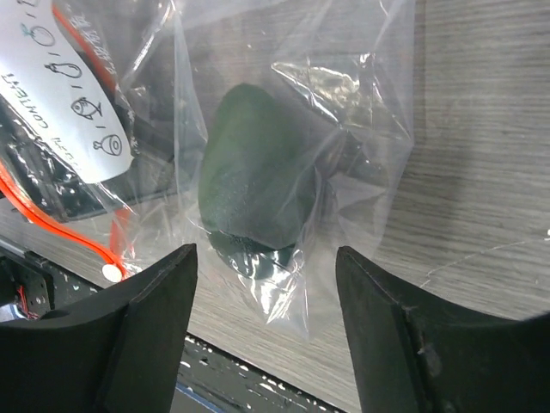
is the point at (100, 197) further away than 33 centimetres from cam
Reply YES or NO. NO
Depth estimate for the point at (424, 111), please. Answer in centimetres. 15.7 centimetres
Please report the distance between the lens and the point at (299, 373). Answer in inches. 9.4 inches
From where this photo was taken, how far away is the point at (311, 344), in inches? 8.9 inches
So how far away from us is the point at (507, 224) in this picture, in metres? 0.150 metres
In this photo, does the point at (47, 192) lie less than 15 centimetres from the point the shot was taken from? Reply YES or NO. NO
